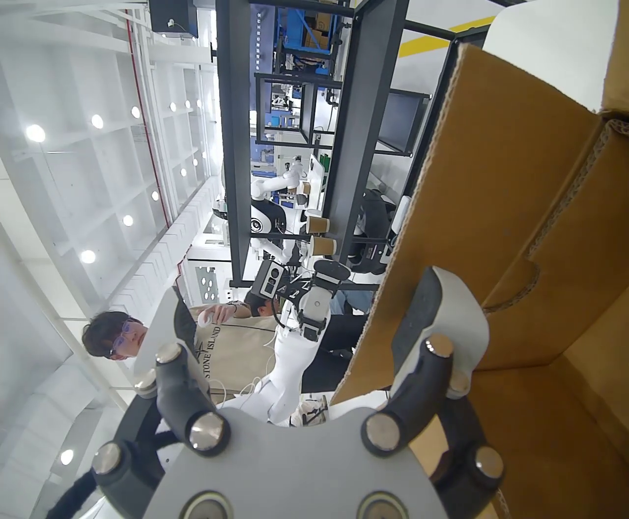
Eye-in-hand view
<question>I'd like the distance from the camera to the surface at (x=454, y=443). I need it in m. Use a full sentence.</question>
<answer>From the lens, the surface at (x=454, y=443) is about 0.067 metres away.</answer>
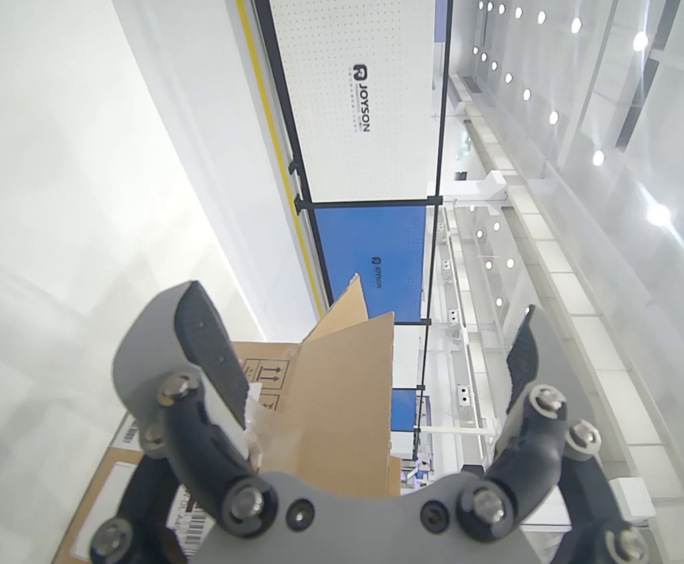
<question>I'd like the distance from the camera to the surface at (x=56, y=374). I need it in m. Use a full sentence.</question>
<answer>From the lens, the surface at (x=56, y=374) is about 0.259 metres away.</answer>
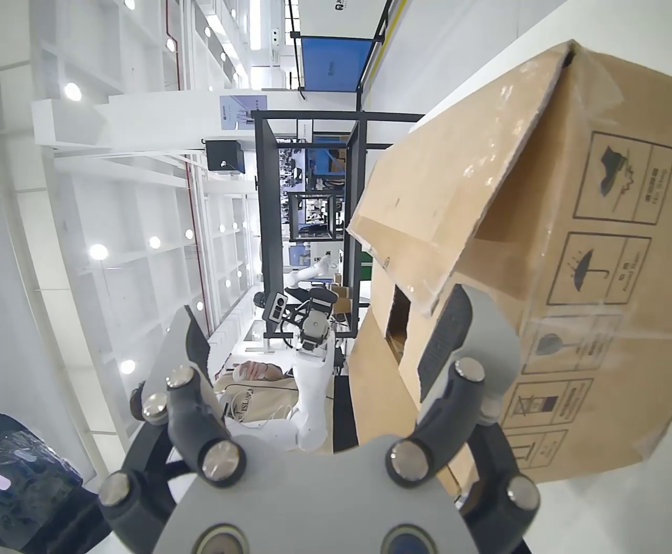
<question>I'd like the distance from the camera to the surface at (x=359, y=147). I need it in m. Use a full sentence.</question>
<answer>From the lens, the surface at (x=359, y=147) is about 0.815 metres away.</answer>
